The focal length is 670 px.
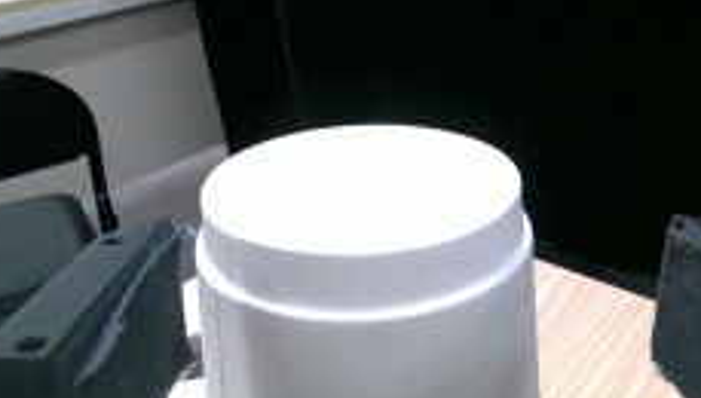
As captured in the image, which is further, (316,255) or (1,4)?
(1,4)

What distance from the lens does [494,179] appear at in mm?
119

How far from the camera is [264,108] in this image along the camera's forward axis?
1.442m

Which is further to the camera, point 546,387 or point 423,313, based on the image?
point 546,387

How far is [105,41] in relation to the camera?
1580 millimetres

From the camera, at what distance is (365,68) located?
1323 millimetres

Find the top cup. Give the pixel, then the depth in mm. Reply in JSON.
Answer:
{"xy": [374, 338], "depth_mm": 103}

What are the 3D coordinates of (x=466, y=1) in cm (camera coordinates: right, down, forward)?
(19.6, -33.1, 112.1)

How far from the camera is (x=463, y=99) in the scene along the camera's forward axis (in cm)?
119.0

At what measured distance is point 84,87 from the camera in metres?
1.571

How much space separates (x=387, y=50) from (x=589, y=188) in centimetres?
45.6

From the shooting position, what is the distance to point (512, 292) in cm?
11.4

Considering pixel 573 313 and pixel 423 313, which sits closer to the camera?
pixel 423 313

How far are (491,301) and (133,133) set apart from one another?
67.03 inches

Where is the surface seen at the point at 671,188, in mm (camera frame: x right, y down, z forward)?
(484, -16, 993)

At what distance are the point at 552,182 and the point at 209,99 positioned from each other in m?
1.055

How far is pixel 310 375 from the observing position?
10.7 centimetres

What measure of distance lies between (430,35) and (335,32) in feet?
0.766
